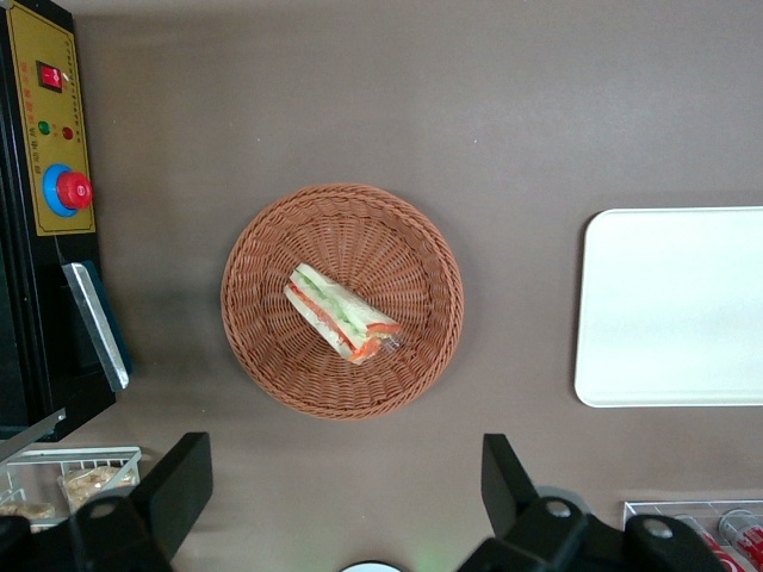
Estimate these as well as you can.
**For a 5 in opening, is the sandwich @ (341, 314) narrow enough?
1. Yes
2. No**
1

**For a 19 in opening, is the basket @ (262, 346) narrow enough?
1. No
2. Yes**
2

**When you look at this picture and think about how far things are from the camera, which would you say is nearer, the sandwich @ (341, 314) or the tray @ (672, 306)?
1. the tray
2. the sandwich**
2

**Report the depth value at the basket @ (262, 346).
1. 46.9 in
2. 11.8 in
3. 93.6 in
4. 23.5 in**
4

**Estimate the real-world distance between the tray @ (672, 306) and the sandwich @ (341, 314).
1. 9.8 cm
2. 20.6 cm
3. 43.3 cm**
3

